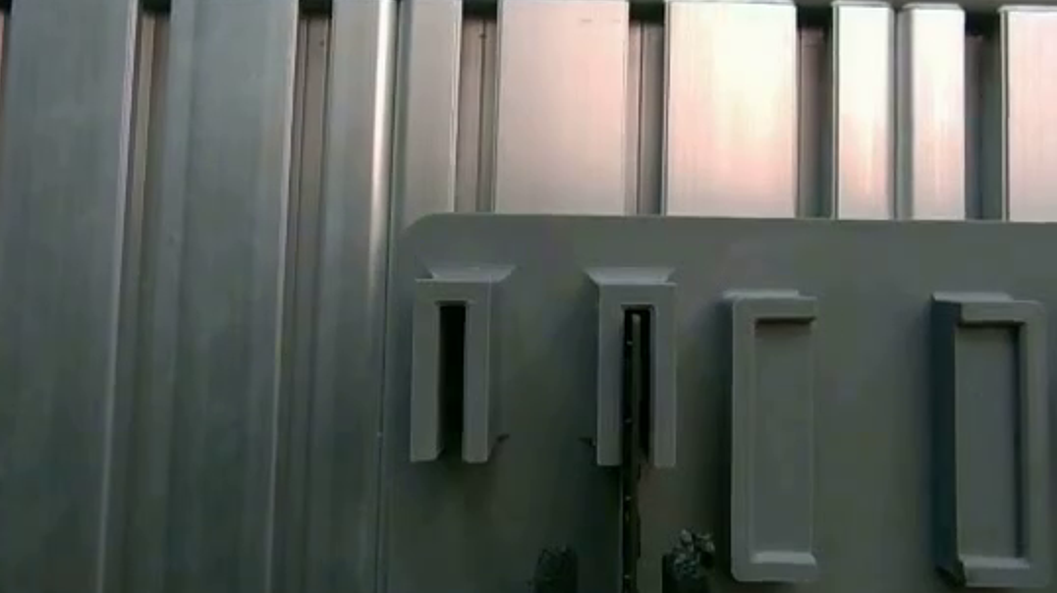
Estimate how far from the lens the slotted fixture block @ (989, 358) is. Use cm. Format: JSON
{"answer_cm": 16.6}
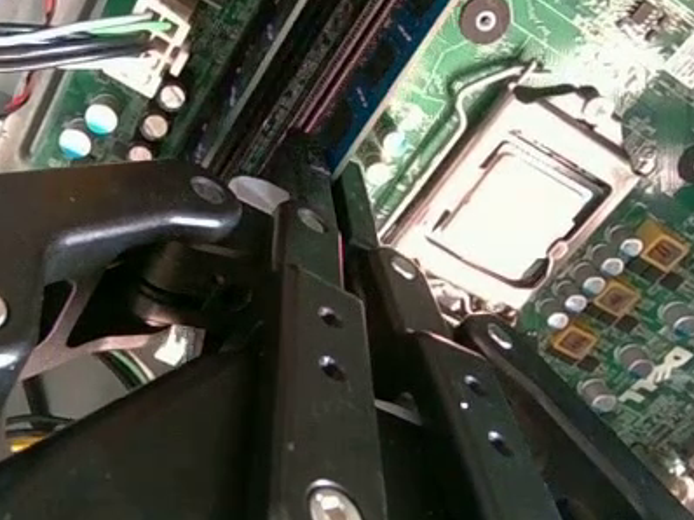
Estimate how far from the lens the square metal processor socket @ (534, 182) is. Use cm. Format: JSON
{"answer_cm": 18.0}
